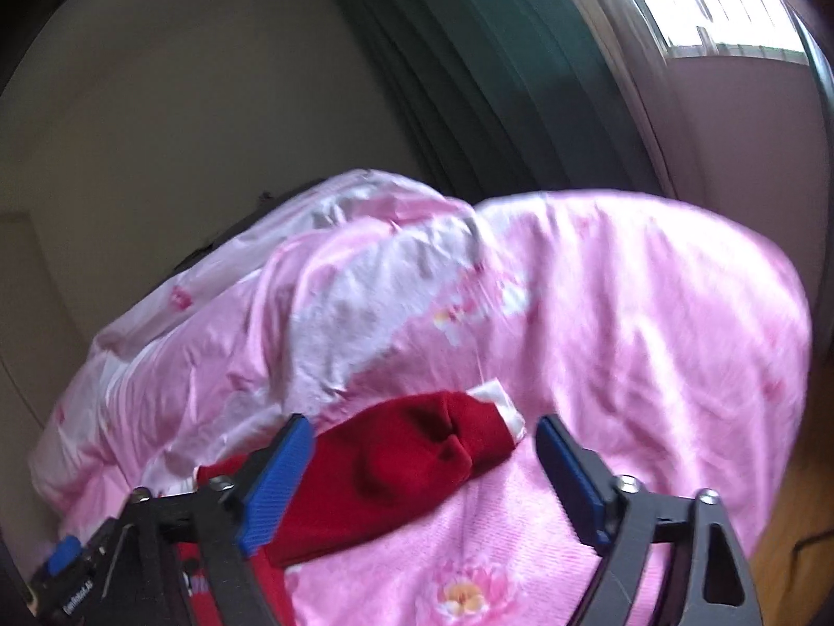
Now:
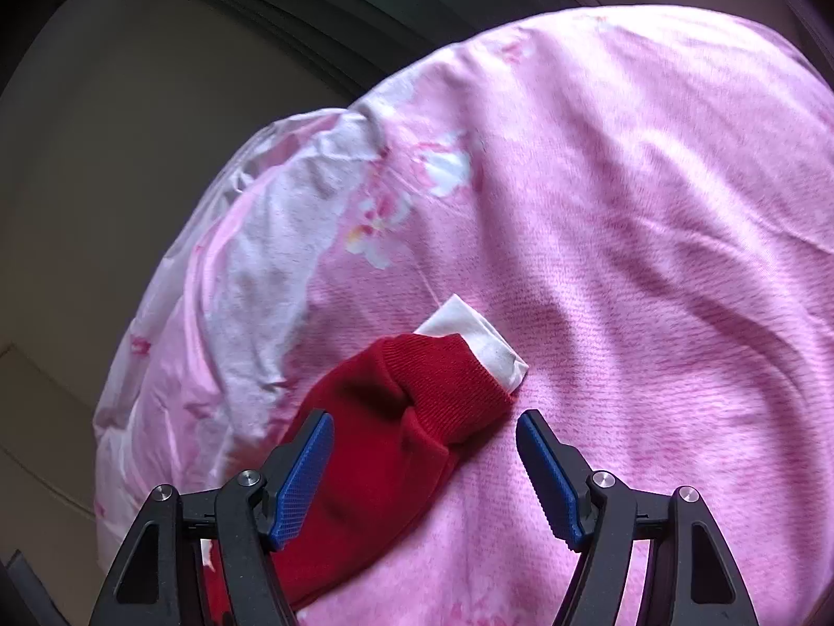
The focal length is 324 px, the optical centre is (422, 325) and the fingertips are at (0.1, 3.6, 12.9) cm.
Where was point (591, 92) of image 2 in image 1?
[619, 281]
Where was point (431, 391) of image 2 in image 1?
[472, 428]
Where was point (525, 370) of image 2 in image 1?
[525, 434]
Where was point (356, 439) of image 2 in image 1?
[407, 446]
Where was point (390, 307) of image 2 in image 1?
[450, 371]
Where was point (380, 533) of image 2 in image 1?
[404, 510]
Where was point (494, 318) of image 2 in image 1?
[514, 399]
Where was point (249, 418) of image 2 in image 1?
[301, 407]
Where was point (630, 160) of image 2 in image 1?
[623, 334]
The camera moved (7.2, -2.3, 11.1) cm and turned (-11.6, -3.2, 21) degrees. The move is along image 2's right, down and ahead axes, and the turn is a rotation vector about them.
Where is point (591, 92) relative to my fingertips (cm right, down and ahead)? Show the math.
Same point in image 1: (619, 281)
Lens distortion: too large to triangulate
Depth by eye ≈ 15.3 cm
Right of the camera ≈ 11.3 cm
Down from the camera ≈ -15.7 cm
From the fingertips = (right, down, depth) - fingertips = (11.3, -15.7, 15.3) - (0.1, 3.6, 12.9) = (11.2, -19.3, 2.4) cm
Between the fingers? no
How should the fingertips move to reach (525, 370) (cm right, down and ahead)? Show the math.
Same point in image 1: (525, 434)
Lens distortion: too large to triangulate
Depth by eye ≈ 16.0 cm
Right of the camera ≈ 5.3 cm
Down from the camera ≈ 2.3 cm
From the fingertips = (right, down, depth) - fingertips = (5.3, 2.3, 16.0) - (0.1, 3.6, 12.9) = (5.2, -1.3, 3.1) cm
Between the fingers? no
